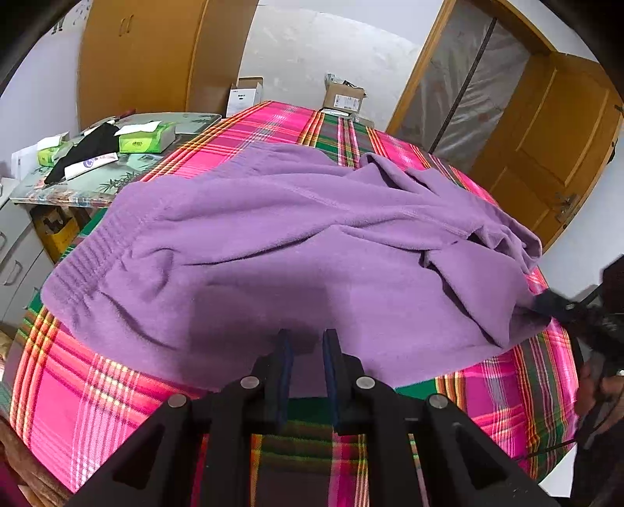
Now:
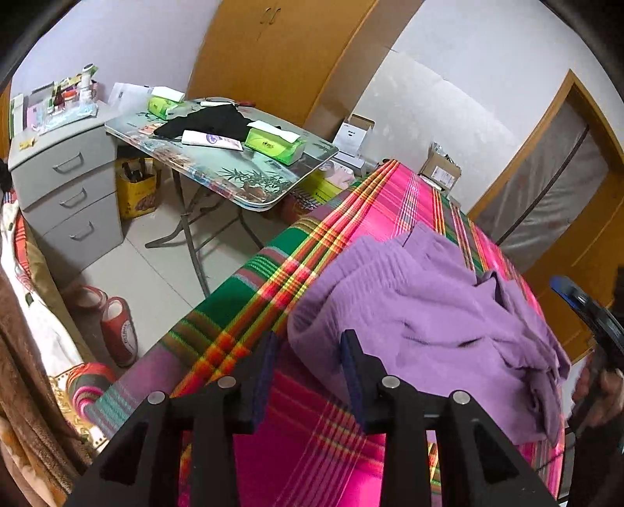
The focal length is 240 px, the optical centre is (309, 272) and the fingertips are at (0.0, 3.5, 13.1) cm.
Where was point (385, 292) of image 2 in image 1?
[150, 227]
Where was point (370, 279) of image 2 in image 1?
[119, 222]
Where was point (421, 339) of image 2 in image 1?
[198, 260]
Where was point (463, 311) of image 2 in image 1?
[287, 207]
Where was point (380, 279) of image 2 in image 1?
[137, 217]
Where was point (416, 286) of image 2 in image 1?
[185, 204]
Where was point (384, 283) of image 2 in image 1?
[145, 218]
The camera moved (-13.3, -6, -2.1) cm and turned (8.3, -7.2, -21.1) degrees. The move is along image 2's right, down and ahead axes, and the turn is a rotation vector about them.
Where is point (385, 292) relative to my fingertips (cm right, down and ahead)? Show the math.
Same point in image 1: (150, 227)
Lens distortion: too large to triangulate
Depth by eye ≈ 17.0 cm
Right of the camera ≈ 5.6 cm
Down from the camera ≈ 1.5 cm
Offset = (right, down, depth) - fingertips = (5.6, 1.5, 17.0) - (0.0, 3.5, 13.1) = (5.6, -2.0, 3.9) cm
Would the fingertips close on that exact spot? no
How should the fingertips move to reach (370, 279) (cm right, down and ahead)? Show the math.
Same point in image 1: (119, 222)
Lens distortion: too large to triangulate
Depth by eye ≈ 16.4 cm
Right of the camera = (x - centre x) · depth / focal length = (370 - 309) · 16.4 / 240 = 4.2 cm
Down from the camera = (y - centre y) · depth / focal length = (279 - 272) · 16.4 / 240 = 0.5 cm
Offset = (right, down, depth) - fingertips = (4.2, 0.5, 16.4) - (0.0, 3.5, 13.1) = (4.2, -3.0, 3.3) cm
Would the fingertips close on that exact spot? no
